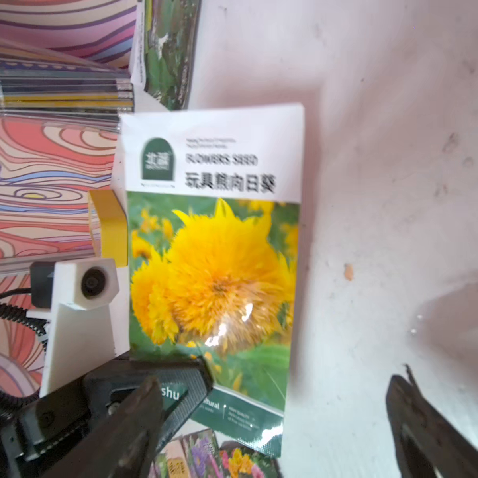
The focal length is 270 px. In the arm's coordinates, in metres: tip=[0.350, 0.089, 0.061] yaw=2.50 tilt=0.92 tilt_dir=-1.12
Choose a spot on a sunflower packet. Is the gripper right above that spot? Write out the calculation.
Sunflower packet: pixel (214, 165)
Spot straight below the gripper: (361, 345)
Offset right in the picture ≈ -0.071 m
Offset up in the picture ≈ 0.083 m
Picture right, in the arm's axes = (cos(yaw), sin(yaw)) = (cos(2.50), sin(2.50)) = (-0.801, 0.598)
Picture up, in the arm's axes = (-sin(yaw), cos(yaw)) = (-0.598, -0.801)
Move = offset right × picture right + offset up × picture up = -0.071 × (-0.801, 0.598) + 0.083 × (-0.598, -0.801) = (0.007, -0.109) m
New position = tip + move = (0.350, 0.089) + (0.007, -0.109) = (0.357, -0.020) m
Length of the move = √(0.007² + (-0.109)²) = 0.109 m
Lined up (within 0.02 m)? 0.109 ≥ 0.02, so no
